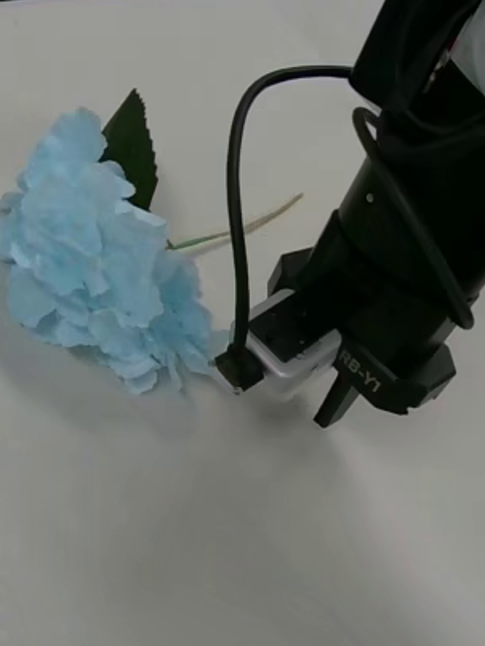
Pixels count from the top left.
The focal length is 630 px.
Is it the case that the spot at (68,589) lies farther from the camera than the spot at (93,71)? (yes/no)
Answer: No
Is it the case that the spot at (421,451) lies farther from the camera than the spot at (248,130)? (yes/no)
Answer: No
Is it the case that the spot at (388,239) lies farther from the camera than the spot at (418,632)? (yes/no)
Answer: No
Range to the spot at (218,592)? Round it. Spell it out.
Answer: Thirty-three centimetres
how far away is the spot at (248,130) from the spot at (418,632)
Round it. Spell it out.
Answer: Forty-four centimetres
